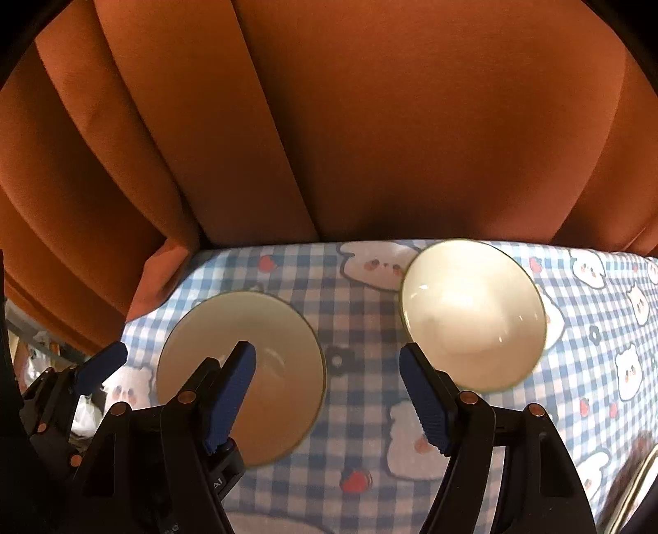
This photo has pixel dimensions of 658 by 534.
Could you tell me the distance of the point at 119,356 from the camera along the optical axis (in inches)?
5.14

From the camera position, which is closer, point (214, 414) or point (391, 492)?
point (214, 414)

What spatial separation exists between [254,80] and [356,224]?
0.181 m

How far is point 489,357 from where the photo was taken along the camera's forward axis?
0.172 metres

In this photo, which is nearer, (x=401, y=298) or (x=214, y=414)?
(x=214, y=414)

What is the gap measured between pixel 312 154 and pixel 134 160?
0.488 ft

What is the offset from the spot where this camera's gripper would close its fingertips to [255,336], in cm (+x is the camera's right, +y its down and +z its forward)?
(-5.5, 0.5, 5.3)

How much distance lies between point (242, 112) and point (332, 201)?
0.125 meters

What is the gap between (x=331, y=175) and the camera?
0.213 meters

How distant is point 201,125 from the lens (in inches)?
5.49

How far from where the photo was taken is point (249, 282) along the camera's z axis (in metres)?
0.271

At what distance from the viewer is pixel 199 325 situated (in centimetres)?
17.6

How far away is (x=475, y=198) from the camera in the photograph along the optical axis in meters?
0.221

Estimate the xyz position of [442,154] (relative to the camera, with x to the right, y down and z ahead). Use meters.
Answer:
(0.099, -0.110, 0.183)

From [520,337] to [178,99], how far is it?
0.311 meters

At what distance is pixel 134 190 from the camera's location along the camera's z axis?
0.157 metres

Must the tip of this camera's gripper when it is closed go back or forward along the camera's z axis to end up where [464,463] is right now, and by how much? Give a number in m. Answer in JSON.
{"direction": "back", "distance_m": 0.084}

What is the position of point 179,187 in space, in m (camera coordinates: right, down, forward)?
(-0.133, -0.085, 0.189)

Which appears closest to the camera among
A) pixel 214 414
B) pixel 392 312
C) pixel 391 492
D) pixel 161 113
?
pixel 214 414

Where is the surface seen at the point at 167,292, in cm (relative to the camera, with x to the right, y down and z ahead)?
(-19.3, 1.3, 26.4)

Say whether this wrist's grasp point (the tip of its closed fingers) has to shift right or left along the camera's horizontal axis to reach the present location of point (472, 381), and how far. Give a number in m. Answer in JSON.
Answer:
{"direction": "right", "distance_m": 0.094}

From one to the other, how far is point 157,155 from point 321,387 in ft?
0.697

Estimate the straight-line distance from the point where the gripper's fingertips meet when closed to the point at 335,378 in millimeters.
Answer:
92

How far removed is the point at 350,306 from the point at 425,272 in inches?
3.38

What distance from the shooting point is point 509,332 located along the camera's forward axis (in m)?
0.173

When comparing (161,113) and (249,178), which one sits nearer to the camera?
(161,113)

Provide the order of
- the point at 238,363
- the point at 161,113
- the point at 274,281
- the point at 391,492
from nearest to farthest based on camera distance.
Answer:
the point at 238,363 → the point at 161,113 → the point at 391,492 → the point at 274,281
